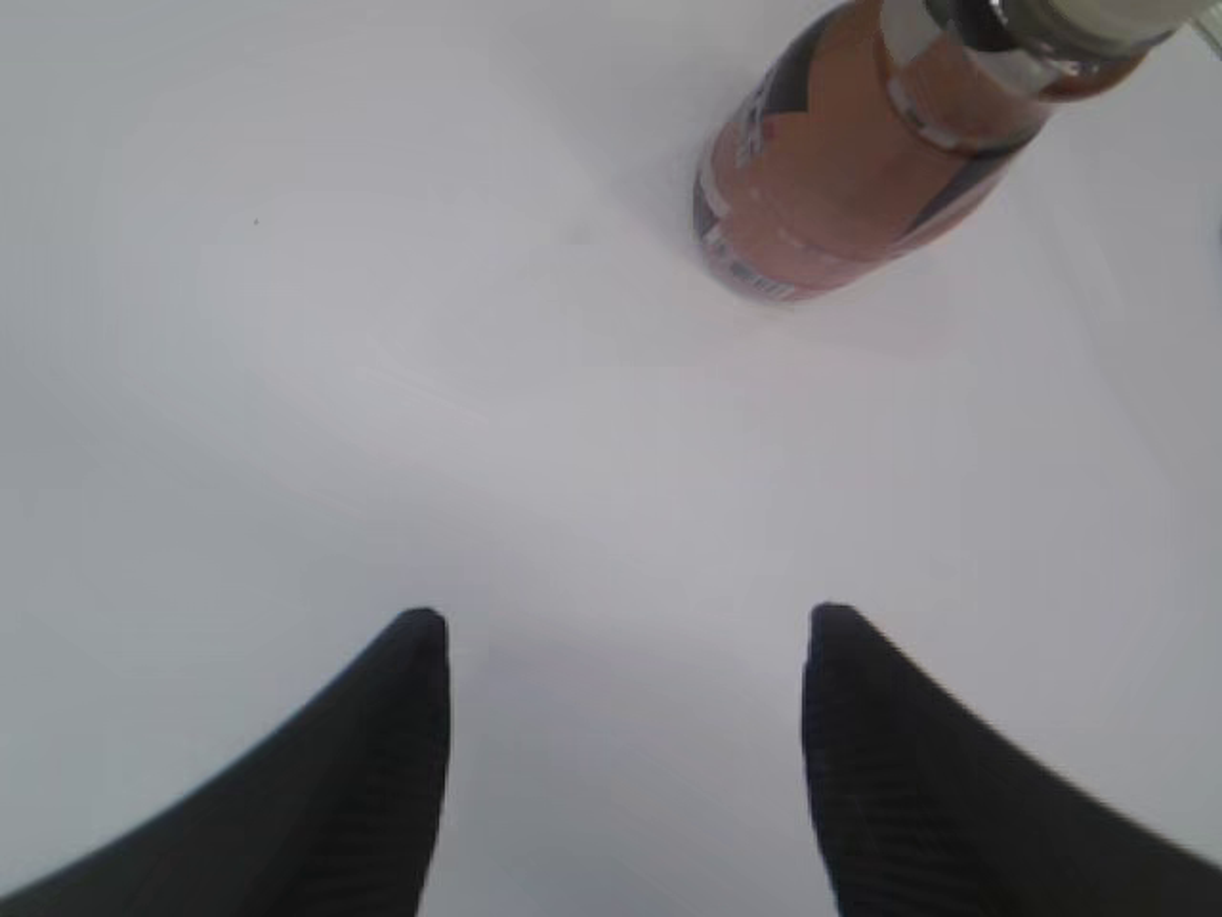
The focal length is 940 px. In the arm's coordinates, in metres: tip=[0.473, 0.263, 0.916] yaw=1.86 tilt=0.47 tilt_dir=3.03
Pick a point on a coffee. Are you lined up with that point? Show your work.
Coffee: pixel (898, 144)
Spot straight below the gripper: (522, 571)
Offset right in the picture ≈ 0.061 m
Offset up in the picture ≈ 0.090 m
Picture right, in the arm's axes = (cos(yaw), sin(yaw)) = (cos(1.86), sin(1.86)) = (-0.285, 0.958)
Picture up, in the arm's axes = (-sin(yaw), cos(yaw)) = (-0.958, -0.285)
Move = offset right * picture right + offset up * picture up = 0.061 * (-0.285, 0.958) + 0.090 * (-0.958, -0.285) = (-0.104, 0.033) m
Target = tip + move = (0.473, 0.263) + (-0.104, 0.033) = (0.369, 0.296) m
Distance to move = sqrt((-0.104)^2 + 0.033^2) = 0.109 m
Lined up (within 0.02 m)? 0.109 >= 0.02, so no
